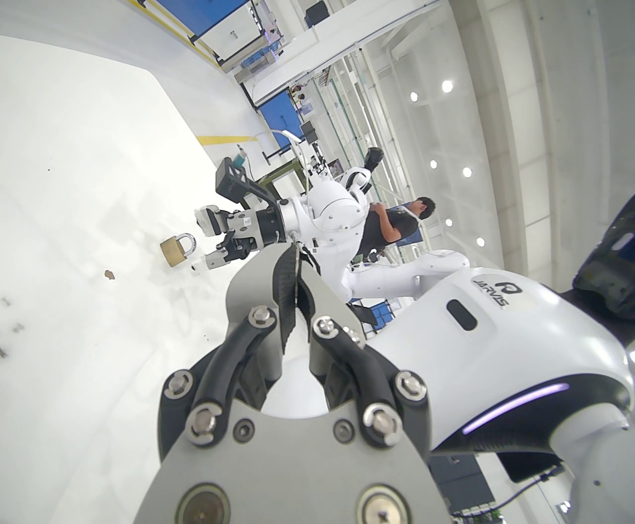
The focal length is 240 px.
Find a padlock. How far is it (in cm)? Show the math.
Location: (172, 250)
Opposite edges: (174, 237), (185, 258)
Apparent size = sqrt((185 - 174)**2 + (258 - 237)**2) = 24 px
True size ~ 4.1 cm
Depth = focal length * true size / apparent size = 240 * 4.1 / 24 = 41.0 cm
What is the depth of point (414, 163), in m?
5.377
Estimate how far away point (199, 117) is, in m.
2.537
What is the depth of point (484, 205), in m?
4.714
